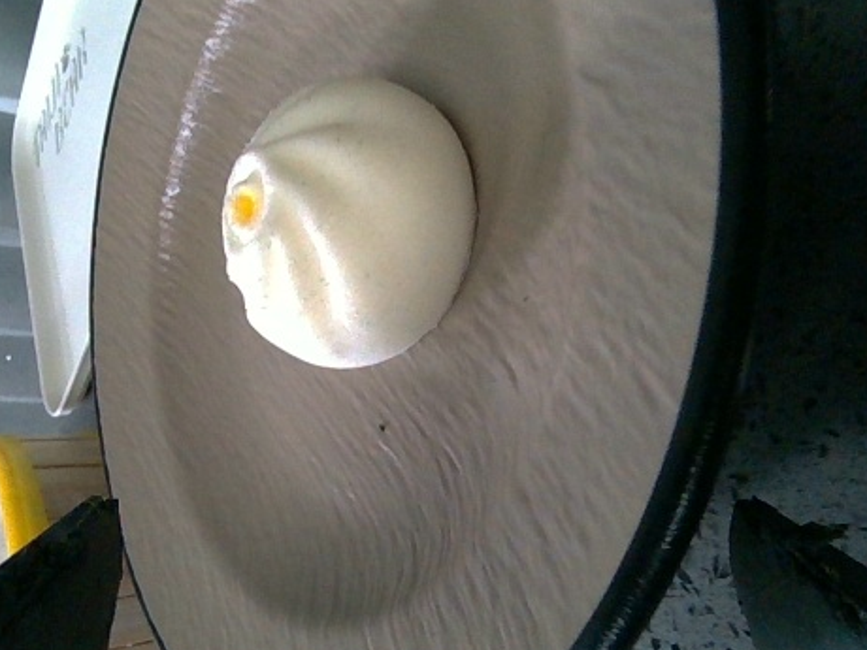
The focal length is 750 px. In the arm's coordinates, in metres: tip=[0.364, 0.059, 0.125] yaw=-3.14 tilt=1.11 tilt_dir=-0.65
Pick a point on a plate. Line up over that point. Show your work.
Plate: pixel (534, 458)
Going straight down, the gripper lands at: (509, 509)
Offset right in the image ≈ 0.002 m
Offset up in the image ≈ 0.007 m
Image right, in the arm's axes = (cos(yaw), sin(yaw)) = (cos(-3.14), sin(-3.14)) = (-1.000, -0.002)
Image up, in the arm's axes = (-sin(yaw), cos(yaw)) = (0.002, -1.000)
Move = offset right × image right + offset up × image up = 0.002 × (-1.000, -0.002) + 0.007 × (0.002, -1.000) = (-0.002, -0.007) m
New position = tip + move = (0.364, 0.059) + (-0.002, -0.007) = (0.362, 0.052) m
Distance to move = √((-0.002)² + (-0.007)²) = 0.007 m
Already lined up (within 0.02 m)? 0.007 < 0.02, so yes
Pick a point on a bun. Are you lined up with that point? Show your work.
Bun: pixel (349, 225)
Going straight down, the gripper lands at: (509, 509)
Offset right in the image ≈ -0.029 m
Offset up in the image ≈ 0.046 m
Image right, in the arm's axes = (cos(yaw), sin(yaw)) = (cos(-3.14), sin(-3.14)) = (-1.000, -0.002)
Image up, in the arm's axes = (-sin(yaw), cos(yaw)) = (0.002, -1.000)
Move = offset right × image right + offset up × image up = -0.029 × (-1.000, -0.002) + 0.046 × (0.002, -1.000) = (0.029, -0.046) m
New position = tip + move = (0.364, 0.059) + (0.029, -0.046) = (0.393, 0.013) m
Distance to move = √(0.029² + (-0.046)²) = 0.054 m
Lined up (within 0.02 m)? 0.054 ≥ 0.02, so no
